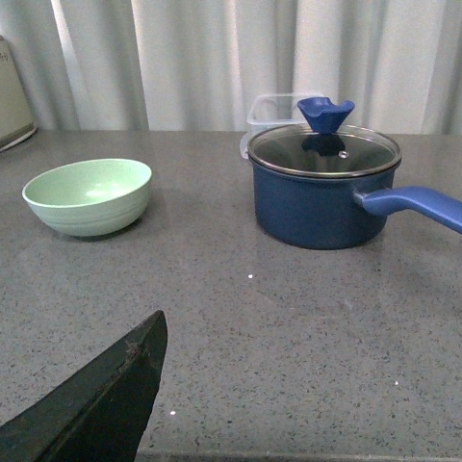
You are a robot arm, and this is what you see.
Fingertips to the long blue handle: how far?
About 215 mm.

